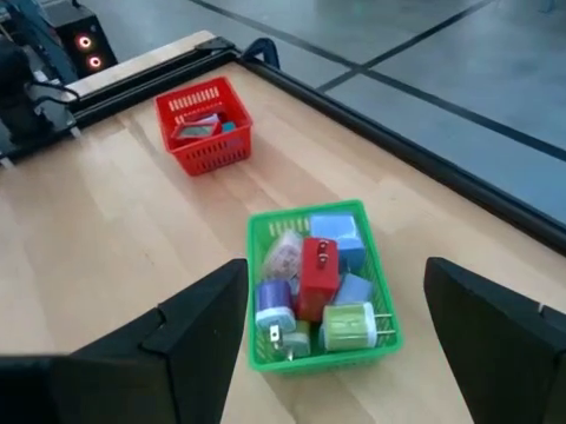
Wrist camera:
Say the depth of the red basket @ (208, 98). 0.587 m
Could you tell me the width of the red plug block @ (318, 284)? 0.029 m
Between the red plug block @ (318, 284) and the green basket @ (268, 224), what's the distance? 0.109 m
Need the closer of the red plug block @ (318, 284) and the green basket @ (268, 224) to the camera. The red plug block
